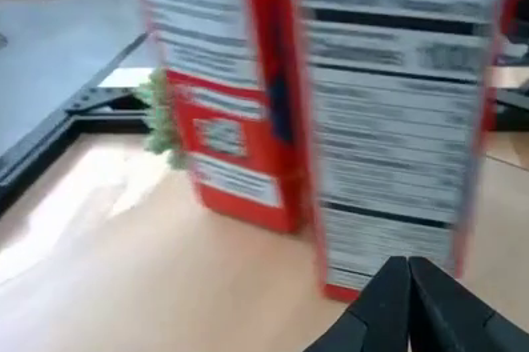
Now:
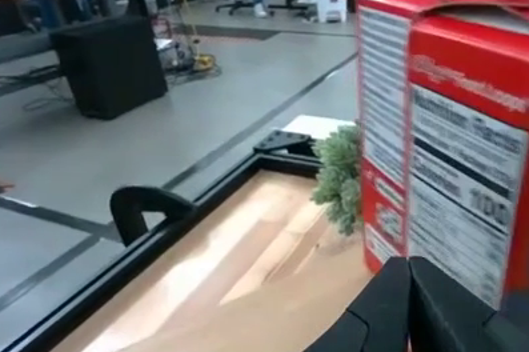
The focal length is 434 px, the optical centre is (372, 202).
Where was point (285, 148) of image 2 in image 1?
[107, 105]
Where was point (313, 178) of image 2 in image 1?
[148, 130]
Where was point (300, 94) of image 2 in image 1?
[122, 55]
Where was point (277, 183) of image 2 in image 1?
[107, 145]
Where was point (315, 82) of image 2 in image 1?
[137, 40]
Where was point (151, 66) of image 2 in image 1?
out of view
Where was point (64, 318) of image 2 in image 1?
out of view
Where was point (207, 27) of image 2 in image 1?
out of view
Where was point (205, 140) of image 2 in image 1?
[9, 127]
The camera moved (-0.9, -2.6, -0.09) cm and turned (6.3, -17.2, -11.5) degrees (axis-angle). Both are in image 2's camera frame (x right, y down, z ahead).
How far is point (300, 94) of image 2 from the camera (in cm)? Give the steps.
Same point in image 1: (122, 55)
Lens distortion: small
Corrected for the turn = (122, 55) rotated by (-6.3, 17.2, 11.5) degrees = (302, 90)
Parallax in y = 90 − 94 = -4 px, too small to triangulate
Estimated depth ≈ 334.4 cm
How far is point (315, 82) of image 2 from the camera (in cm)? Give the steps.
Same point in image 1: (137, 40)
Lens distortion: small
Corrected for the turn = (137, 40) rotated by (-6.3, 17.2, 11.5) degrees = (317, 79)
Parallax in y = 79 − 82 = -3 px, too small to triangulate
Estimated depth ≈ 356.8 cm
